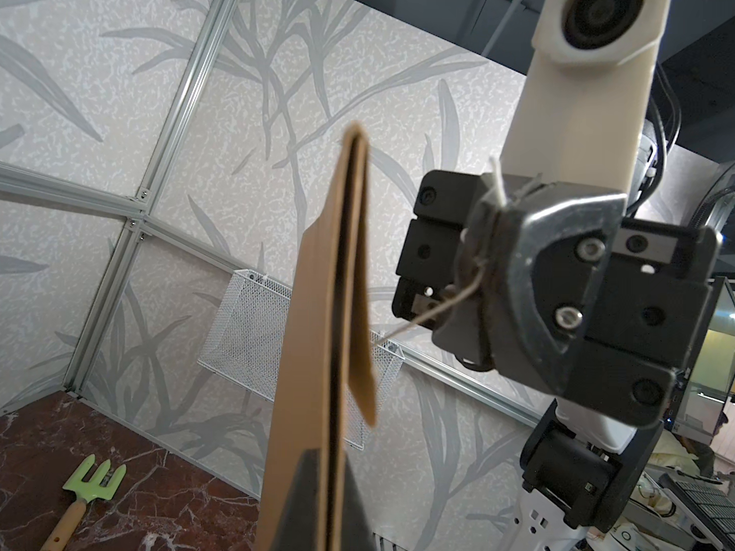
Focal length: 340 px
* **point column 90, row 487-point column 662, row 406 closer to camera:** point column 662, row 406
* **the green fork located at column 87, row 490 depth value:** 469mm
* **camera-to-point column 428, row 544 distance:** 757mm
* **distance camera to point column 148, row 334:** 712mm
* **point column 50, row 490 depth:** 449mm
